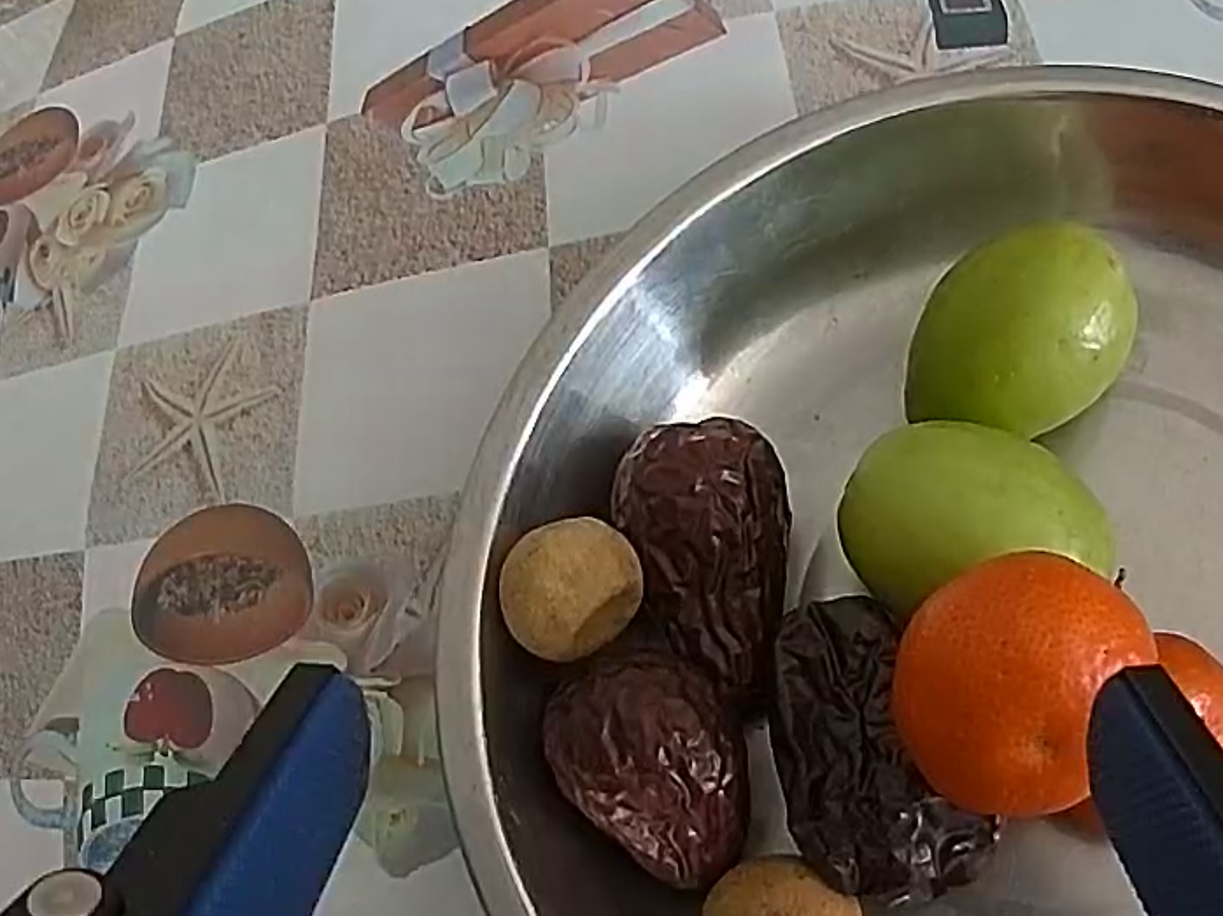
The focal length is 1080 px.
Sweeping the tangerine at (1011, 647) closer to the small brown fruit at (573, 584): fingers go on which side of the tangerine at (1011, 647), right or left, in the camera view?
right
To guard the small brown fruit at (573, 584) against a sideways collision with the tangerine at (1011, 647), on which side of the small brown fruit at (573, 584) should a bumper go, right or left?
right
